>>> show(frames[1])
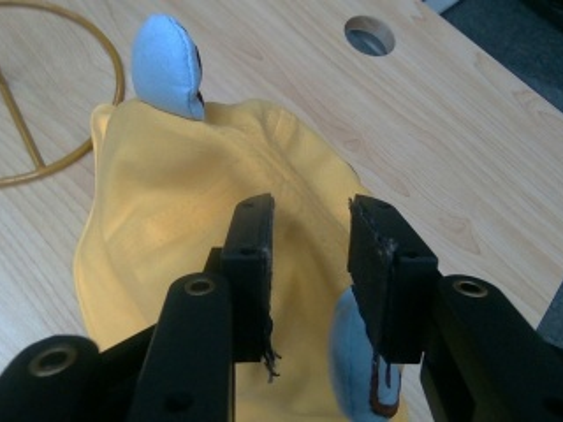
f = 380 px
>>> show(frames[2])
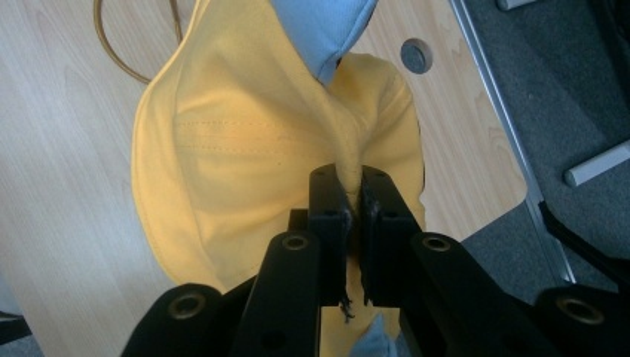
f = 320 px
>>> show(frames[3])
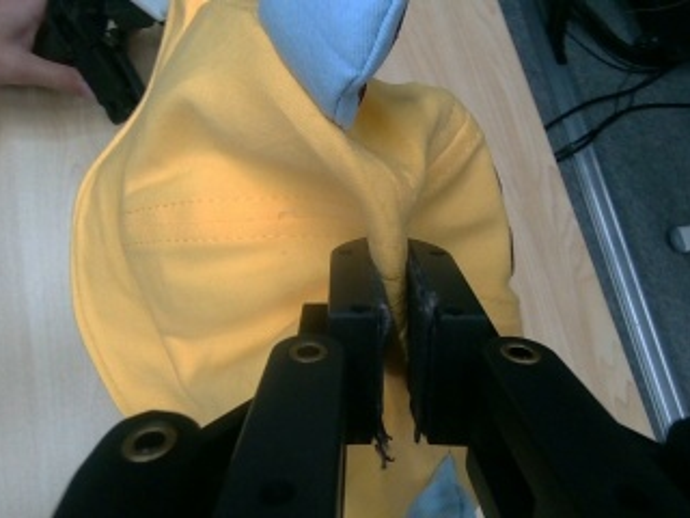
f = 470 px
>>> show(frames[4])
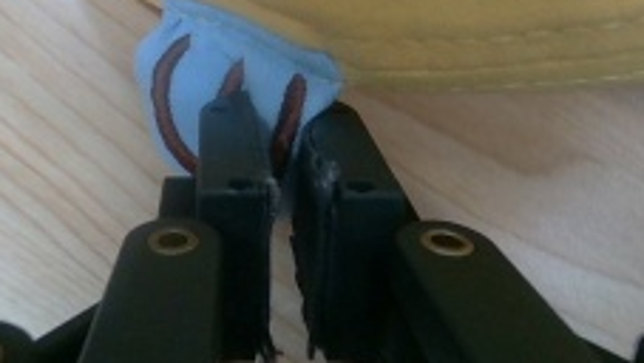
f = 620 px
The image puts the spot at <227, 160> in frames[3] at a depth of 5.3 inches.
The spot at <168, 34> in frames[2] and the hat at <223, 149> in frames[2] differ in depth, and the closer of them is the hat at <223, 149> in frames[2].
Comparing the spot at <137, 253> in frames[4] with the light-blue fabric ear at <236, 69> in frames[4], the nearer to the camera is the spot at <137, 253> in frames[4].
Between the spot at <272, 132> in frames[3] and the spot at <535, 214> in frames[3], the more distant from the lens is the spot at <535, 214> in frames[3].
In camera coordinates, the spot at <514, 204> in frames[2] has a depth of 18.2 inches.
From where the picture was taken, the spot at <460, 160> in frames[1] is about 12.6 inches away.
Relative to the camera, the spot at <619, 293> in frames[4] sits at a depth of 5.8 inches.
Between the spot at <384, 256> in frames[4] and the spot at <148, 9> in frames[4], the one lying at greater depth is the spot at <148, 9> in frames[4].
